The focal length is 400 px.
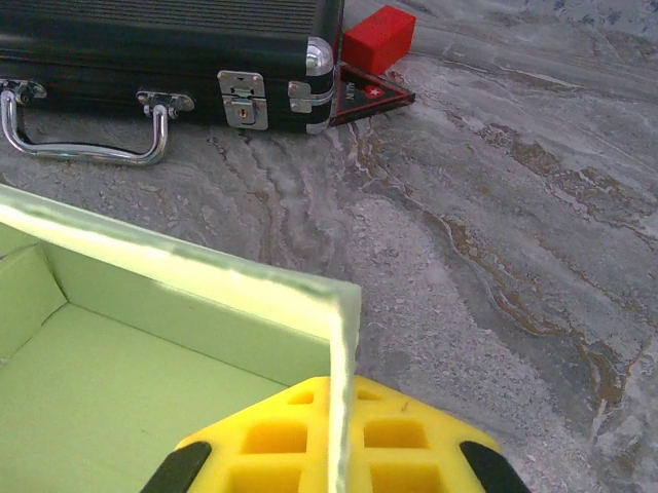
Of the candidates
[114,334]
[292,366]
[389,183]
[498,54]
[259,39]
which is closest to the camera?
[292,366]

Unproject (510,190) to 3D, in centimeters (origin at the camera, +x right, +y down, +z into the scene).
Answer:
(11.6, -3.6, 25.8)

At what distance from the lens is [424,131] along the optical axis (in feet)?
0.935

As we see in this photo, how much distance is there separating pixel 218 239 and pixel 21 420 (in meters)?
0.118

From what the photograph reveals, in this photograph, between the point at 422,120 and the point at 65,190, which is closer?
the point at 65,190

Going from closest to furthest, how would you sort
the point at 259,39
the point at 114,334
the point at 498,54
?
the point at 114,334
the point at 259,39
the point at 498,54

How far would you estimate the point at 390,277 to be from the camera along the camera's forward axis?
220 mm

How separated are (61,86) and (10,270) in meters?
0.144

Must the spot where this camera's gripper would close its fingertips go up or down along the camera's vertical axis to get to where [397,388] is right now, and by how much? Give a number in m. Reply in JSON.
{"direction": "down", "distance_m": 0.031}

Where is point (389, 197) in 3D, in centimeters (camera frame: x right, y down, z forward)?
(3.7, -3.1, 25.1)

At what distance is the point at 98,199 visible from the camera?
0.241m

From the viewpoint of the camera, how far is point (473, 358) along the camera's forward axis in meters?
0.197

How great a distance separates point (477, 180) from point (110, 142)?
245 mm

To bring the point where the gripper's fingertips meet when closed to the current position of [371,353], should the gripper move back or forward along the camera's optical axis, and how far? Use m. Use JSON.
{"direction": "forward", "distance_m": 0.103}

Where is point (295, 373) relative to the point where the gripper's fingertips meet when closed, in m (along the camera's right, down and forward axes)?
(-0.015, 0.017, 0.073)

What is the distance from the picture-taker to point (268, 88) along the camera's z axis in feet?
0.780

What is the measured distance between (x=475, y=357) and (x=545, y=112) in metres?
0.212

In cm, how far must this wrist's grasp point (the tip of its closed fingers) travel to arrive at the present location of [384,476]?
3.5

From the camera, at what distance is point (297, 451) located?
0.072 m

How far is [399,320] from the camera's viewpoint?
206 mm

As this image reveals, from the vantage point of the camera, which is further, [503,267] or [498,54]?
[498,54]

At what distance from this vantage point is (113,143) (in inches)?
10.49

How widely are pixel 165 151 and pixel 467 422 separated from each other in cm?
22.8

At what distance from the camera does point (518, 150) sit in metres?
0.279

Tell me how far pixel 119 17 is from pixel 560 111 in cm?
30.9

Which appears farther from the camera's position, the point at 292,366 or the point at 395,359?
the point at 395,359

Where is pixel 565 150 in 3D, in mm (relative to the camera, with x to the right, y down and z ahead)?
(166, -68, 281)
